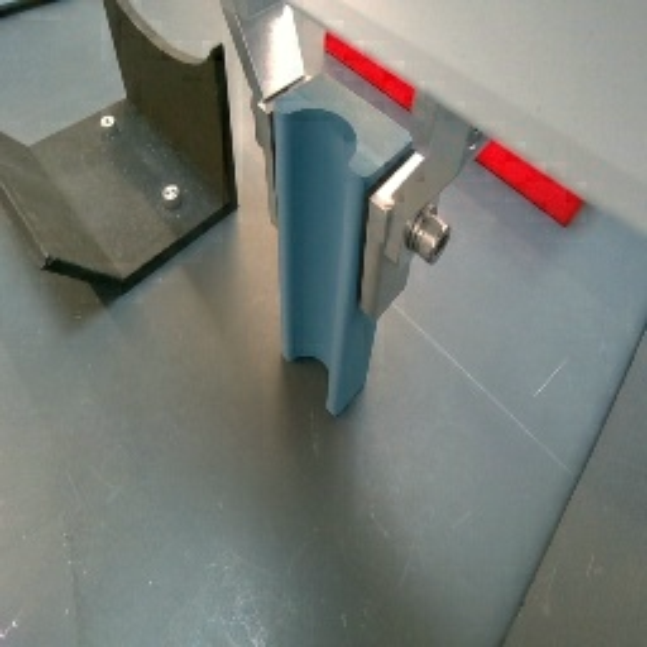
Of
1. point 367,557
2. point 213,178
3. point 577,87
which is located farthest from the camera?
point 213,178

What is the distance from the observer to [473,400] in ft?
0.628

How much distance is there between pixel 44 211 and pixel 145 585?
0.486 ft

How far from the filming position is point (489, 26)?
67mm

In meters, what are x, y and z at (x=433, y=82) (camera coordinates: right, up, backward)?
(0.023, 0.035, -0.076)

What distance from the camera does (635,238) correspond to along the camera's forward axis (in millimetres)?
255

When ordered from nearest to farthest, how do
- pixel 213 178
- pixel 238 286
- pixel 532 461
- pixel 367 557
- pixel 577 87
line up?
pixel 577 87 < pixel 367 557 < pixel 532 461 < pixel 238 286 < pixel 213 178

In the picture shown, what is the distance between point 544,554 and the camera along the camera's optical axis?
15.9cm

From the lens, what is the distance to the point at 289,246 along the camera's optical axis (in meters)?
0.151

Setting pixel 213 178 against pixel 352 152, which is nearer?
pixel 352 152

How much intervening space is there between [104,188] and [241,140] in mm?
94

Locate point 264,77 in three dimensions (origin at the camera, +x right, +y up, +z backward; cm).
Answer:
(-1.7, 6.2, -13.2)

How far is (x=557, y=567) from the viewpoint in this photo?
0.476 feet

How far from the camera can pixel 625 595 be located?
12.7 centimetres

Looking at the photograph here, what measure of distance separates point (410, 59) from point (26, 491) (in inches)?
7.20

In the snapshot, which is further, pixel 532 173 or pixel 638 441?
pixel 532 173

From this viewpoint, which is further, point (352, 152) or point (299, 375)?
point (299, 375)

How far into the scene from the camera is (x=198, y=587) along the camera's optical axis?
0.481ft

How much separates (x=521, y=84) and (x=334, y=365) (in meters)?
0.108

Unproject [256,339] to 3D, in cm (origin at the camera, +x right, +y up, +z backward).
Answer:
(-3.0, -0.6, -20.0)

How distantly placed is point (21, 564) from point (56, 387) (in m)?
0.058

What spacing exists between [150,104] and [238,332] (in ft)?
0.475

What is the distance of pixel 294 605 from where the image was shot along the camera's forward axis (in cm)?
14.6
